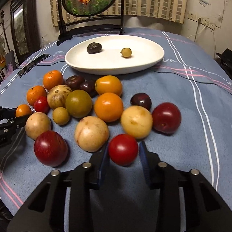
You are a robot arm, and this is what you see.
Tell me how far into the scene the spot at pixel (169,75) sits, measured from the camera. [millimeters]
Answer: Its depth is about 196mm.
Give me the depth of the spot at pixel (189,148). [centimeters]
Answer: Depth: 11.4cm.
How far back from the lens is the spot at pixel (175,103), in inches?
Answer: Its depth is about 6.2in.
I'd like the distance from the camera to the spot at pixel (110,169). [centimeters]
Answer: I'd say 11.0cm.
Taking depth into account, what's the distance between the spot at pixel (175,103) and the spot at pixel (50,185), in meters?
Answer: Estimated: 0.189m.
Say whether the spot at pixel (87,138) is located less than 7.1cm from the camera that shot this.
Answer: no
